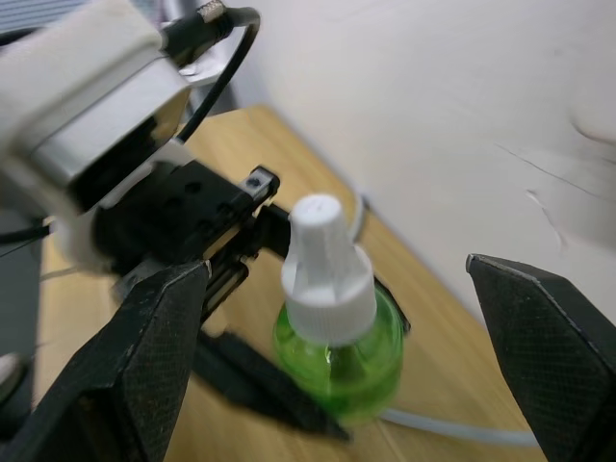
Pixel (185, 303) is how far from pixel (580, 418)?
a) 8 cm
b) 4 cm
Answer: a) 8 cm
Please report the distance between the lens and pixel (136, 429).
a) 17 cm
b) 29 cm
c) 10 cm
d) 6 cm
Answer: d) 6 cm
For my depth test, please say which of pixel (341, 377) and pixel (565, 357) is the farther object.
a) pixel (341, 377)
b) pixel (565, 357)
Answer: a) pixel (341, 377)
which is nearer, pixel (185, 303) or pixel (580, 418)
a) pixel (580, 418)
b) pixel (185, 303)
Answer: a) pixel (580, 418)
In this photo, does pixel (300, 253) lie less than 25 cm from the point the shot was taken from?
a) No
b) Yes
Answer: b) Yes
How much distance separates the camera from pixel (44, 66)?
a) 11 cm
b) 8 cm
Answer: b) 8 cm
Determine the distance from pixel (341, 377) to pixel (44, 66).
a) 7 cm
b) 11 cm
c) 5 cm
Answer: b) 11 cm
